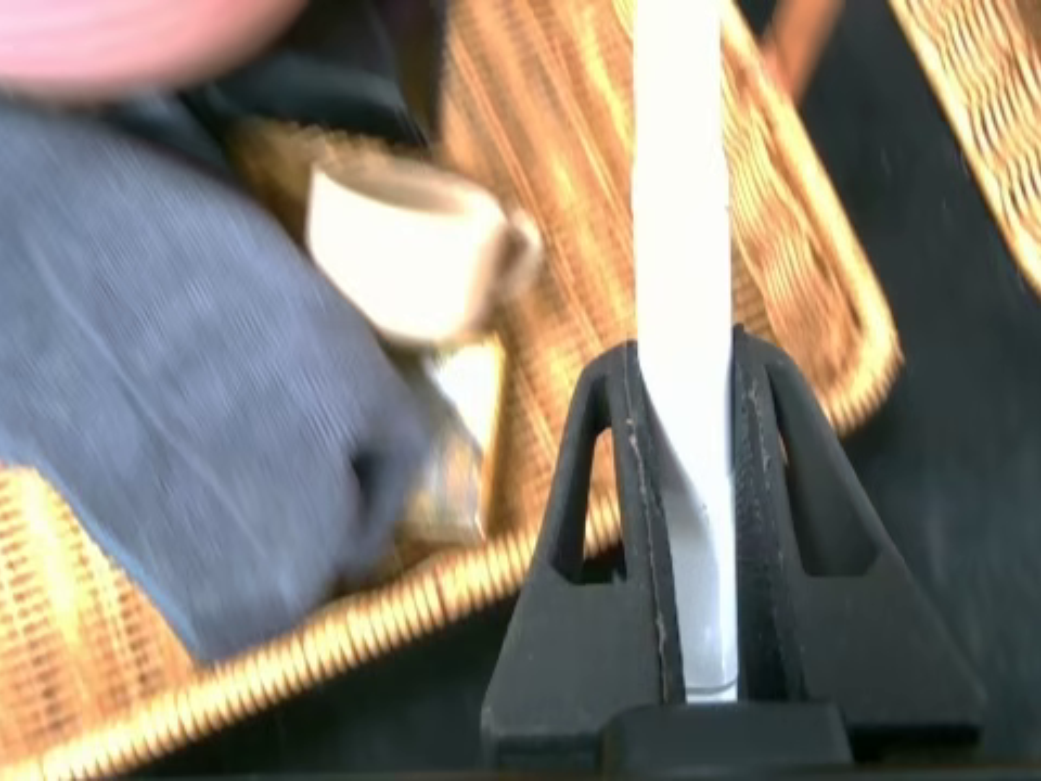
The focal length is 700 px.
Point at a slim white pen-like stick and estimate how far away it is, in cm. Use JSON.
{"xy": [677, 259], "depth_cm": 10.9}
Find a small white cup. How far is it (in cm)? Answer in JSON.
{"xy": [413, 246], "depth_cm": 20.2}
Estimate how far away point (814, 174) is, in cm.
19.9
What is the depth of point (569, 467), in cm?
9.9
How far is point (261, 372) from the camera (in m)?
0.17
